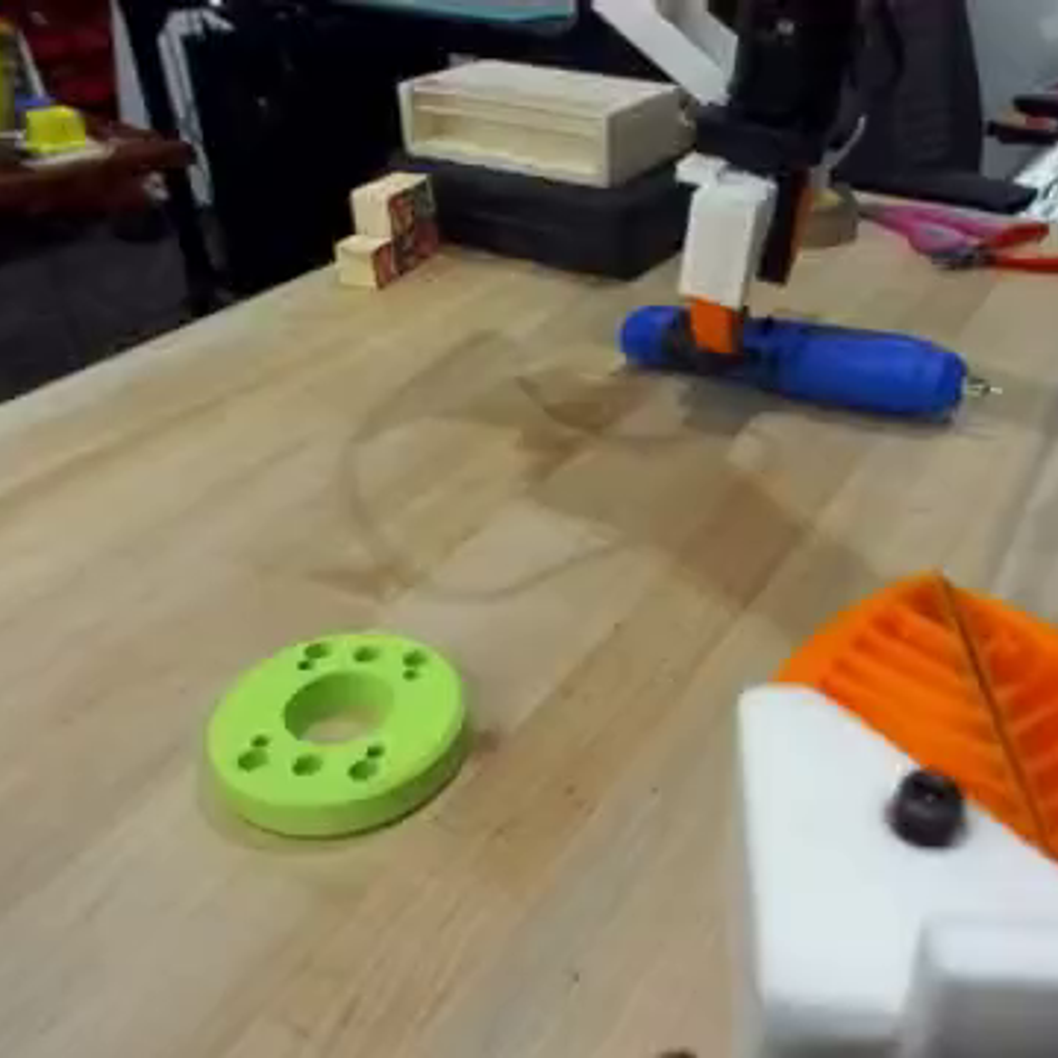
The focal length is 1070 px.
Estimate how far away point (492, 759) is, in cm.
38.8
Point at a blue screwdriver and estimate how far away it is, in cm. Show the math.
Pixel: (850, 368)
Endpoints: (620, 336), (993, 389)
Size in the image = sqrt((993 - 620)^2 + (389 - 336)^2) = 377 px
Actual size ≈ 22.9 cm
Depth = focal length * actual size / size in the image = 1070 * 22.9 / 377 = 65.0 cm
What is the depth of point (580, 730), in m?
0.400
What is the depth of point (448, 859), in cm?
35.0
